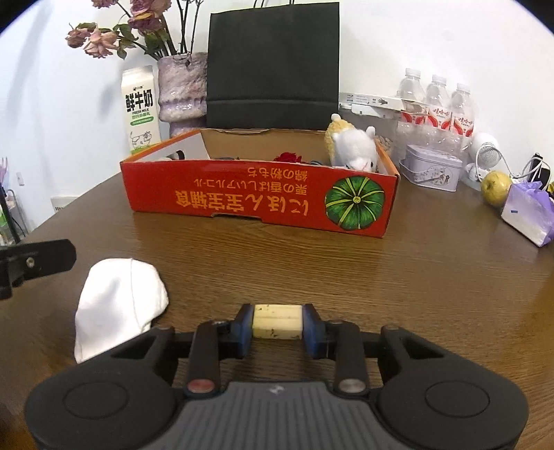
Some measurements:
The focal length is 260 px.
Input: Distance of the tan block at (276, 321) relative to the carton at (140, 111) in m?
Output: Roughly 0.52 meters
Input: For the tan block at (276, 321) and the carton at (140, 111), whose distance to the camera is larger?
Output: The carton
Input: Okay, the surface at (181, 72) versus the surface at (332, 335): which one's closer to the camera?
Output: The surface at (332, 335)
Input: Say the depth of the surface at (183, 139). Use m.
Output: Roughly 0.40 meters
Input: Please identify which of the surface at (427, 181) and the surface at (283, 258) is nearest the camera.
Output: The surface at (283, 258)
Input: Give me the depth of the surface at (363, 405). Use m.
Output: Roughly 0.05 meters
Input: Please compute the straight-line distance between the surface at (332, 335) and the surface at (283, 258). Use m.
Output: Roughly 0.14 meters
